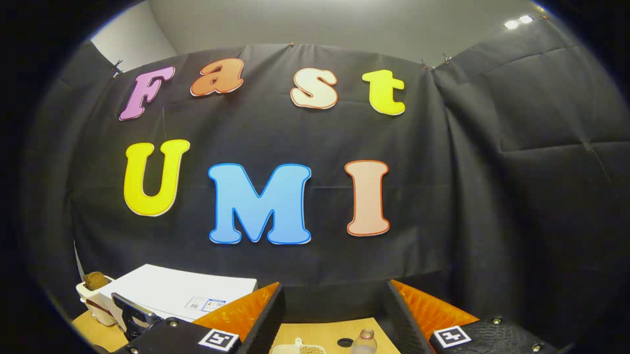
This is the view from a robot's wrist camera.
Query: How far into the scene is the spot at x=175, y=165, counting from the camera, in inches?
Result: Depth: 23.2 inches.
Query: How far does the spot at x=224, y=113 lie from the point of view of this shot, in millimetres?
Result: About 653 millimetres from the camera.
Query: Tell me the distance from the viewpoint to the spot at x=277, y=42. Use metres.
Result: 0.761 metres from the camera.
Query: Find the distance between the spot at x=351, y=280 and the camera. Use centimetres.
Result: The camera is 61.5 centimetres from the spot at x=351, y=280.
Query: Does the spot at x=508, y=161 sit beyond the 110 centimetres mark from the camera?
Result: no
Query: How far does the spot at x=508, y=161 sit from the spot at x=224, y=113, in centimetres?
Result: 95.7 centimetres
